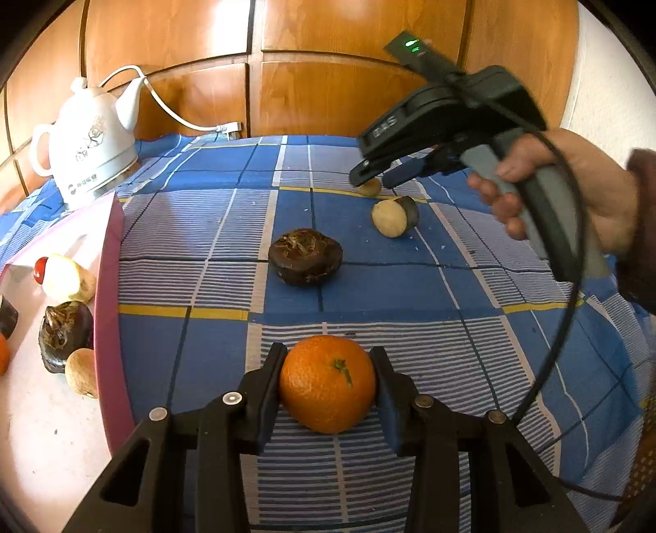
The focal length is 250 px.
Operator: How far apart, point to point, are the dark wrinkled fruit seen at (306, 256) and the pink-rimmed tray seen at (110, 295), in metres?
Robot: Somewhere around 0.128 m.
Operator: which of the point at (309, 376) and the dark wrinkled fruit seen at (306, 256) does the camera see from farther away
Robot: The dark wrinkled fruit seen at (306, 256) is more distant.
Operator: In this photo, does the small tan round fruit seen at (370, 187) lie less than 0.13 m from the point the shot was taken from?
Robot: nope
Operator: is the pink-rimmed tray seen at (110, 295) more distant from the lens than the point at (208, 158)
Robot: nope
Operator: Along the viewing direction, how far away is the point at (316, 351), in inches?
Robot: The point at (316, 351) sits about 3.8 in away.
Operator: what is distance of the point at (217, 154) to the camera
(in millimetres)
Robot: Roughly 303 mm.
